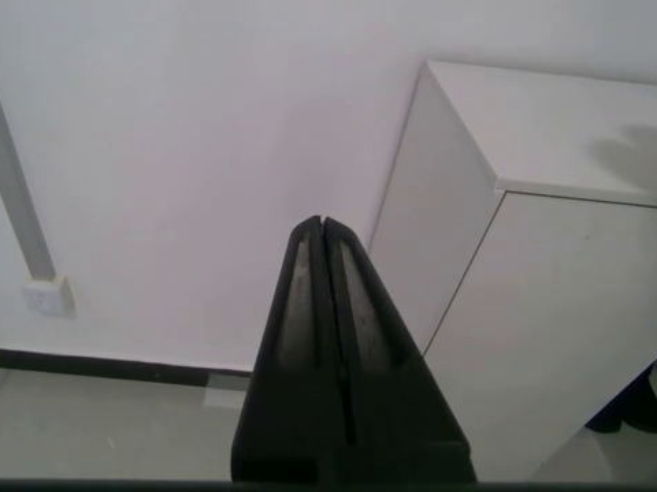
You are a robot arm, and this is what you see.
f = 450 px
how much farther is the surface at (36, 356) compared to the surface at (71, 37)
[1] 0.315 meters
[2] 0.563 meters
1
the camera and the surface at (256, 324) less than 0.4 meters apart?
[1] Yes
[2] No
2
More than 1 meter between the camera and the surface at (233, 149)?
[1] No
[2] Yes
1
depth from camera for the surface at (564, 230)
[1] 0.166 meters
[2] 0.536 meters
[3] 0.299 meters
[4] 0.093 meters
3
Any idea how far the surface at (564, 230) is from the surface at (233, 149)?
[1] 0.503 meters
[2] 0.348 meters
2
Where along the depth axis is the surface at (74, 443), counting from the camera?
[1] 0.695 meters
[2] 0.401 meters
1
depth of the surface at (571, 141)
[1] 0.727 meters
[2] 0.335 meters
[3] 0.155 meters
2
